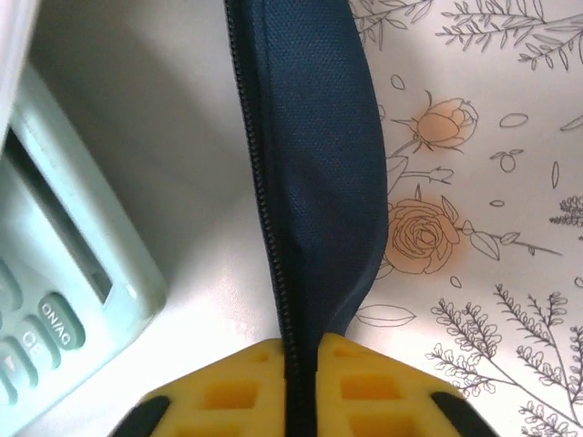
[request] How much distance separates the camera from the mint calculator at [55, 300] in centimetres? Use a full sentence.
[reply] The distance from the camera to the mint calculator at [55, 300] is 9.8 cm.
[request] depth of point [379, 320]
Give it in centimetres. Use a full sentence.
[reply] Relative to the camera, point [379, 320] sits at a depth of 12.9 cm.
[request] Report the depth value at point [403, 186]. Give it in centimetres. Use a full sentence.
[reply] The distance between the lens and point [403, 186] is 12.5 cm.
